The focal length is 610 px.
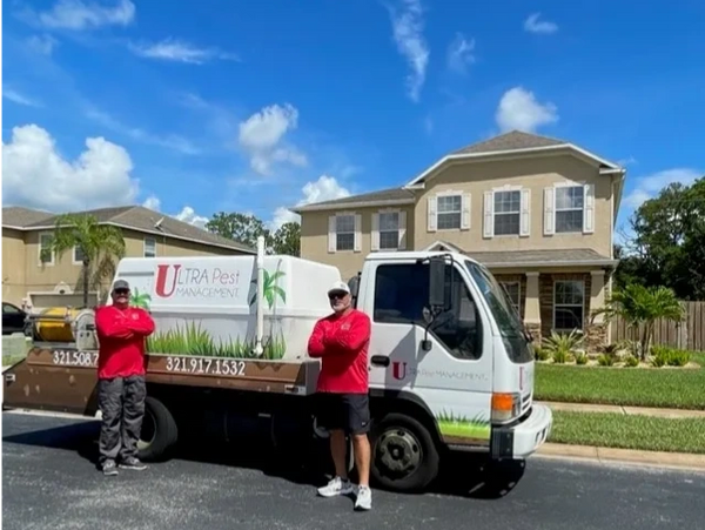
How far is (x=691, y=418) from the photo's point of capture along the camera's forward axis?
8852 millimetres

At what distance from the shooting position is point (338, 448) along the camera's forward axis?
17.9ft

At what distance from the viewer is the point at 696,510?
17.2ft

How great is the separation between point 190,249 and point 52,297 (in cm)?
803

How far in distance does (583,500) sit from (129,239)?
29979mm

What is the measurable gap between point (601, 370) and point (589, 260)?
5.27m

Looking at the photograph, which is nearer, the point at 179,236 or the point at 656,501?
the point at 656,501

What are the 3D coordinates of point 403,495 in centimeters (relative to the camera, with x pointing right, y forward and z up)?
(46, 545, -207)

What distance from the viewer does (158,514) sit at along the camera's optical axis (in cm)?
489

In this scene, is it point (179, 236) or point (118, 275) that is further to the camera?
point (179, 236)

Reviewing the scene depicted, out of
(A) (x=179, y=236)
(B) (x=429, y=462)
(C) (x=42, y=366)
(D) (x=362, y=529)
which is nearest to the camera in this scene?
(D) (x=362, y=529)

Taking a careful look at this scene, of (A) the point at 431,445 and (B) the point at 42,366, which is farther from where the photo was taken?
(B) the point at 42,366

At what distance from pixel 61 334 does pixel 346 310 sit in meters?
3.85

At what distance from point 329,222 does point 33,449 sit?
61.9ft

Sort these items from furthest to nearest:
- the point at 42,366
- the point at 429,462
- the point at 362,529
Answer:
1. the point at 42,366
2. the point at 429,462
3. the point at 362,529

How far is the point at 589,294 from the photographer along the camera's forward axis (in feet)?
64.0

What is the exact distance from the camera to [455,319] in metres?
5.36

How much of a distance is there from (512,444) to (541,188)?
16746 mm

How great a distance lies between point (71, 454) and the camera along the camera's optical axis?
684cm

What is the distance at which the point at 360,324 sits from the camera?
17.0ft

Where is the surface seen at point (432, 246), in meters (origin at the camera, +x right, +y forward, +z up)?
(2.65, 20.00, 0.62)

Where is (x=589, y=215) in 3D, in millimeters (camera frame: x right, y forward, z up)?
(7769, 19906, 1619)

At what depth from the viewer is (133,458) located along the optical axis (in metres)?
6.23
